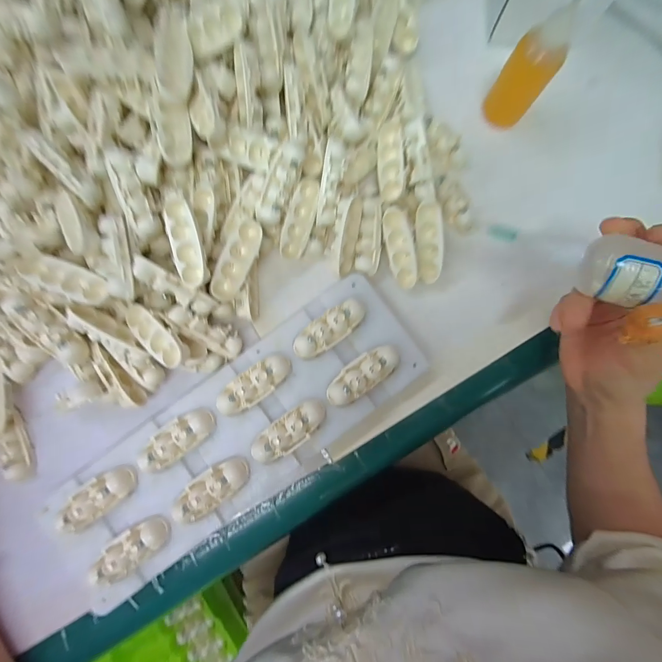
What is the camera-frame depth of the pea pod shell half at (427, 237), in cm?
29.2
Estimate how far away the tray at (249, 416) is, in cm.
28.0
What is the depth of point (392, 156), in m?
0.288
